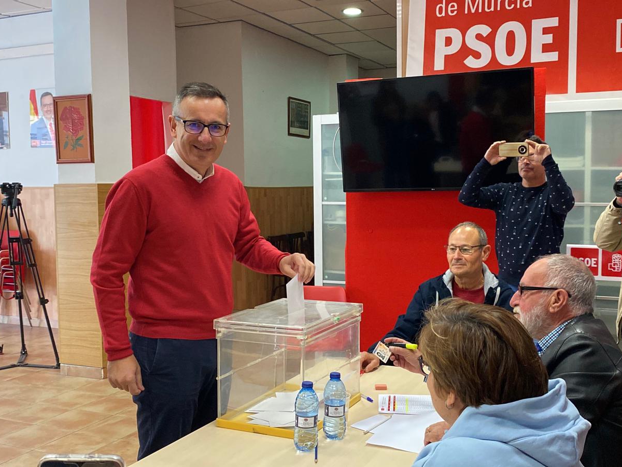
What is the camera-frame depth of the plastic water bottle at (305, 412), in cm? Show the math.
Edge pixels: (307, 380), (305, 453)
Real size across the view ≈ 20.5 cm
Apparent size = √((307 − 305)² + (453 − 380)²) = 73 px
Focal length ≈ 630 px
Depth = focal length × real size ÷ apparent size = 630 × 20.5 ÷ 73 = 176.9 cm
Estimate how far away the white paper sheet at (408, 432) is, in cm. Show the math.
Edge pixels: (366, 442), (441, 420)
Real size across the view ≈ 23.6 cm
Apparent size = √((441 − 366)² + (442 − 420)²) = 78 px
Depth = focal length × real size ÷ apparent size = 630 × 23.6 ÷ 78 = 190.6 cm
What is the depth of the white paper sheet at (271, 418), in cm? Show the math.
Edge pixels: (249, 419), (294, 419)
Real size across the view ≈ 14.1 cm
Apparent size = 294 − 249 = 45 px
Depth = focal length × real size ÷ apparent size = 630 × 14.1 ÷ 45 = 197.4 cm
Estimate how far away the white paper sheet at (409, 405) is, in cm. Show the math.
Edge pixels: (377, 404), (432, 405)
Real size across the view ≈ 18.5 cm
Apparent size = √((432 − 377)² + (405 − 404)²) = 55 px
Depth = focal length × real size ÷ apparent size = 630 × 18.5 ÷ 55 = 211.9 cm
